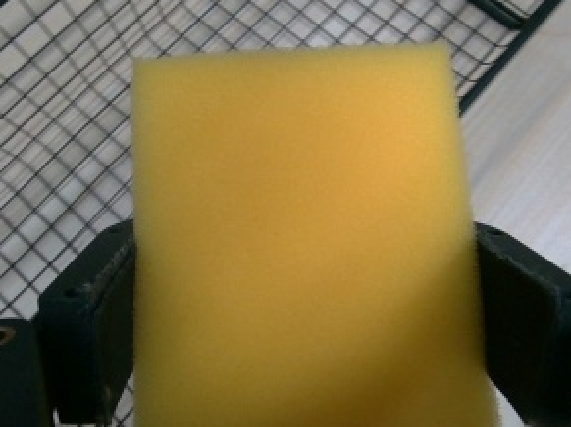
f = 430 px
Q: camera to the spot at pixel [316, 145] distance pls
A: 3.3 inches
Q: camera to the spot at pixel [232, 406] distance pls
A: 3.0 inches
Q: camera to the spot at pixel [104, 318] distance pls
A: 2.6 inches
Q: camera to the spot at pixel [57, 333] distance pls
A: 2.5 inches
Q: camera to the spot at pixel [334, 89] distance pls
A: 3.3 inches
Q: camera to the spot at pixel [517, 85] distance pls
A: 8.9 inches
